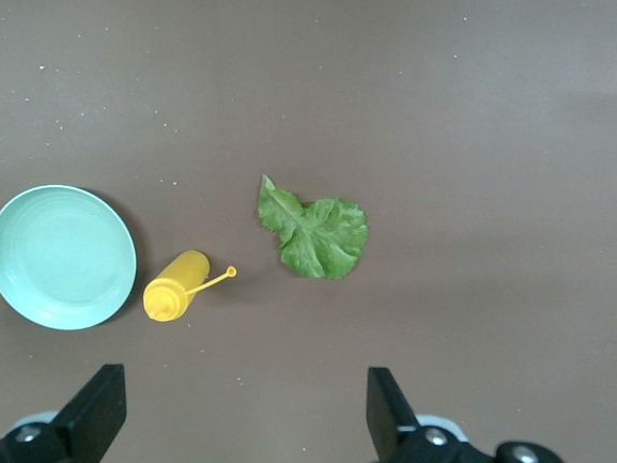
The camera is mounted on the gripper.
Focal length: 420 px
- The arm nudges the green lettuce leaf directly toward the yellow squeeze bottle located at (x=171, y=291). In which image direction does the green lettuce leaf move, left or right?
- left
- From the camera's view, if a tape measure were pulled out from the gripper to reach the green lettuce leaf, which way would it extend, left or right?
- right
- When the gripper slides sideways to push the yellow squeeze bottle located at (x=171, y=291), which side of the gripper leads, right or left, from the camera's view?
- left
